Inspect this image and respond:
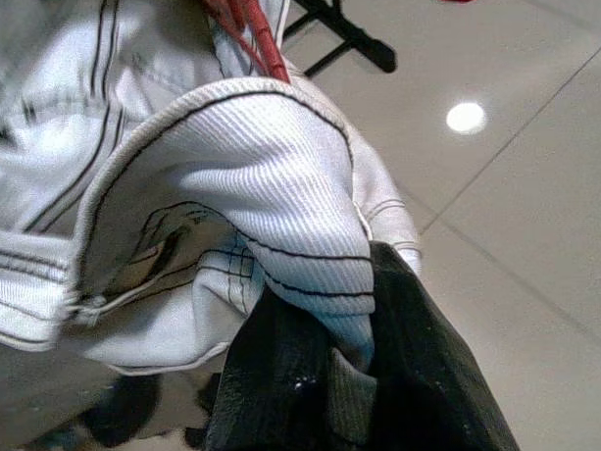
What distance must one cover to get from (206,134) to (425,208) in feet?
2.60

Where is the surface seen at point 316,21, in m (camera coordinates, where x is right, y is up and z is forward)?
(0.040, 0.530, 1.019)

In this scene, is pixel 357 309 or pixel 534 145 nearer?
pixel 357 309

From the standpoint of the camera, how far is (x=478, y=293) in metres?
0.73

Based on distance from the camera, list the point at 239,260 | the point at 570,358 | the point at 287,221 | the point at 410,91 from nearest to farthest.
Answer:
the point at 287,221, the point at 239,260, the point at 570,358, the point at 410,91

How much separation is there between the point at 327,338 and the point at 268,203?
0.02 m

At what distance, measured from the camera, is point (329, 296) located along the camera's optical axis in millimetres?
60

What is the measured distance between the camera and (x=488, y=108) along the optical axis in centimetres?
84.8

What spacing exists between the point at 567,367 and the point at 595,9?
783mm

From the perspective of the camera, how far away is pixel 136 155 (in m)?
0.06

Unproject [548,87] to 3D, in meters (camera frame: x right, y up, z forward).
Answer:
(0.532, 0.295, 0.838)

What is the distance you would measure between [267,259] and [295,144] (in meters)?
0.02

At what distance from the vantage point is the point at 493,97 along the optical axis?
0.85 meters

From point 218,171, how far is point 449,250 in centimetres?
76.8

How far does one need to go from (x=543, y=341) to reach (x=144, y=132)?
796 millimetres

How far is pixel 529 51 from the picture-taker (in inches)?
34.39

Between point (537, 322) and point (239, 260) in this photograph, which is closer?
point (239, 260)

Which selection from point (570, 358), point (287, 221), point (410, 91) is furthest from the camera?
point (410, 91)

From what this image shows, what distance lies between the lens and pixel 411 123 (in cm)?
87.3

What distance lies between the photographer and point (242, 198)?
0.06 meters

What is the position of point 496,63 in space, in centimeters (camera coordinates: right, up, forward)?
(44.1, 36.5, 88.0)

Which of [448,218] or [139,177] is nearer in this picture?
[139,177]

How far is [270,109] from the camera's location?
2.37 inches
